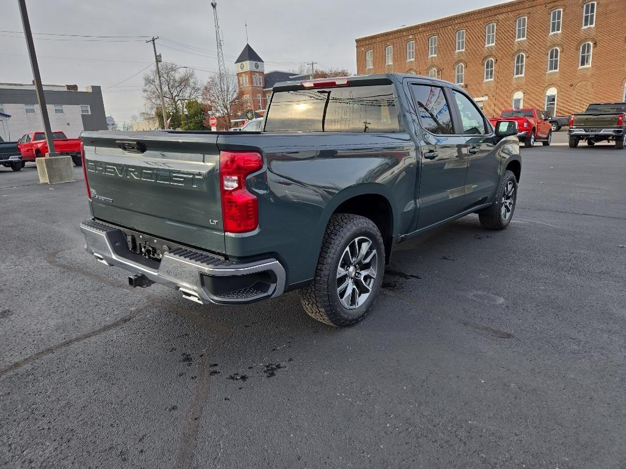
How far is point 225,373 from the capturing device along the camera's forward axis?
109 inches

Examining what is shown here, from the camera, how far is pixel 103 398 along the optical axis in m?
2.52

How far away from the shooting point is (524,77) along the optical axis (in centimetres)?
4362

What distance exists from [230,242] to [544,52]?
162 ft

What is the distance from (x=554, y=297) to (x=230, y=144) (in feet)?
10.3

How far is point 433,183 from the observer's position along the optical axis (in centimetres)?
407

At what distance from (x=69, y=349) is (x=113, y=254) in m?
0.74

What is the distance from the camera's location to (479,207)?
5.34 meters

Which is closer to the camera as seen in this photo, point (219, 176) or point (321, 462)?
point (321, 462)

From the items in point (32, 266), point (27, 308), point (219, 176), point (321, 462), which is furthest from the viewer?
point (32, 266)

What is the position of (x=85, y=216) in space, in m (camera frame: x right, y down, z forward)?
(-4.16, -0.33, 7.80)

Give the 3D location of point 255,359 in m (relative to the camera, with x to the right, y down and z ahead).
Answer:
(-0.40, 0.86, 2.92)

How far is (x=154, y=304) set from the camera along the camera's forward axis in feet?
12.6

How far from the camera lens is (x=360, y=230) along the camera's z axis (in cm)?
323

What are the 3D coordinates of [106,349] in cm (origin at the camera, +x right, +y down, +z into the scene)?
(-149, 83, 308)

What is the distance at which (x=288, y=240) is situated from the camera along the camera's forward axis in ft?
8.77

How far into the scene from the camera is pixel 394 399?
2.47 metres

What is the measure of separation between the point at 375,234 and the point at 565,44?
47.7 metres

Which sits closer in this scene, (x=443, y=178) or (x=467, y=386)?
(x=467, y=386)

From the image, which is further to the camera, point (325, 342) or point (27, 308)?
point (27, 308)

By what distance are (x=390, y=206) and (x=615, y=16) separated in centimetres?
4697

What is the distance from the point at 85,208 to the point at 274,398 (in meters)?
7.48

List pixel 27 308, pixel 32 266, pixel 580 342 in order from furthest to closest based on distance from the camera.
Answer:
1. pixel 32 266
2. pixel 27 308
3. pixel 580 342
